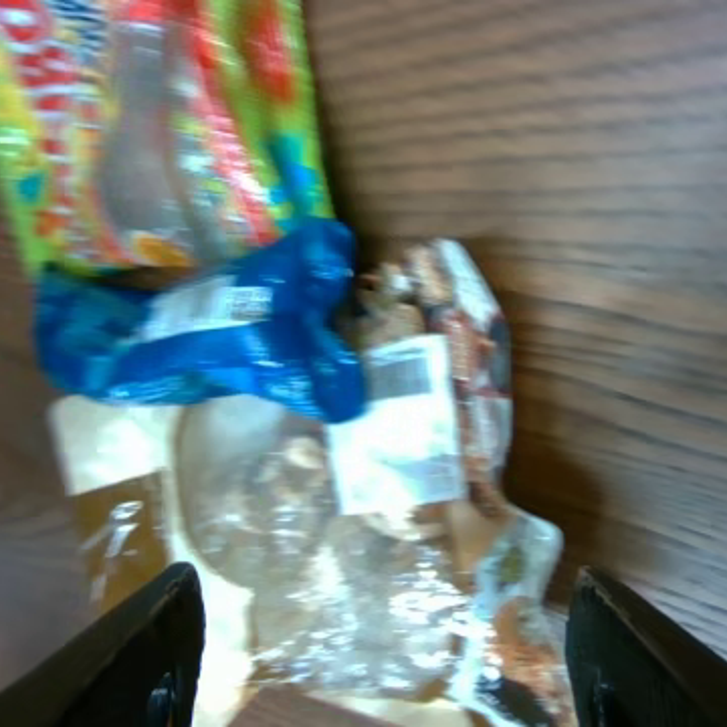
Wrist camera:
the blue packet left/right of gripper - Left
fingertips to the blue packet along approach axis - 0.111 m
